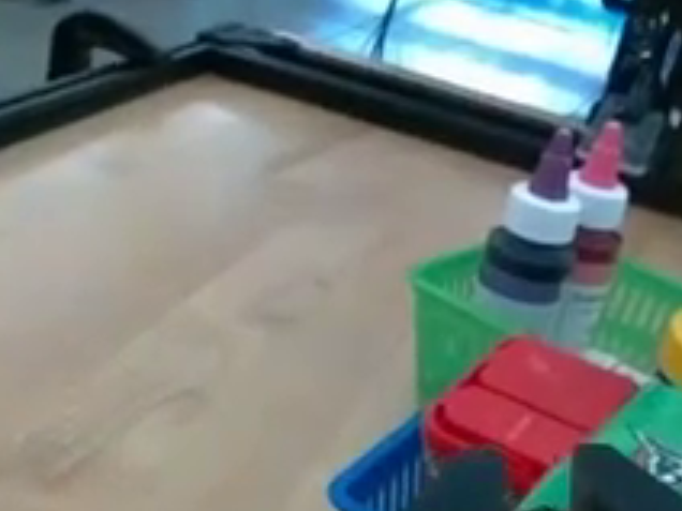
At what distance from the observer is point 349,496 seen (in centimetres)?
26.5

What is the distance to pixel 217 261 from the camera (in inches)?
19.97

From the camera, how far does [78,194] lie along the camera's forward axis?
1.795ft

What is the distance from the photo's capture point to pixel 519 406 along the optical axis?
268mm

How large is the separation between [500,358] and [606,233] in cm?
13.7

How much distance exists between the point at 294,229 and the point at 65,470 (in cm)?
23.3

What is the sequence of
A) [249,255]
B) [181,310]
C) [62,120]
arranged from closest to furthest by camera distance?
1. [181,310]
2. [249,255]
3. [62,120]

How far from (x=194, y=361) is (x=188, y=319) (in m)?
0.033

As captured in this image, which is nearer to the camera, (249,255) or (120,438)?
(120,438)

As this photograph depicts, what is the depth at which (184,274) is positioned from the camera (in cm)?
48.7

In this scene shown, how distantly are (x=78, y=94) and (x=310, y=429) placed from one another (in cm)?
33.4

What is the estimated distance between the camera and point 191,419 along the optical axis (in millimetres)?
387

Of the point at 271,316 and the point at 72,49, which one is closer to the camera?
the point at 271,316

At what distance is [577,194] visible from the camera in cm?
39.7

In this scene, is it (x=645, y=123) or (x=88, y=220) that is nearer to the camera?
(x=88, y=220)

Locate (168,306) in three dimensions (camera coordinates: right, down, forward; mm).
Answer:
(-73, 23, 459)

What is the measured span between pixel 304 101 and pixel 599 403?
52.2 centimetres

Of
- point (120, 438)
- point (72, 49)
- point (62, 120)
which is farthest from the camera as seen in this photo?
point (72, 49)

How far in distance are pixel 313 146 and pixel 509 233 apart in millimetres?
321

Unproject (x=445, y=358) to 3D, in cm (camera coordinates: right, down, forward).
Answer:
(4.1, 3.9, 39.5)

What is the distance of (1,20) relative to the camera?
3.847 m

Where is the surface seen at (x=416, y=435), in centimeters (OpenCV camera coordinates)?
(2.2, 5.1, 29.4)

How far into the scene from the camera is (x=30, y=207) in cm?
52.1
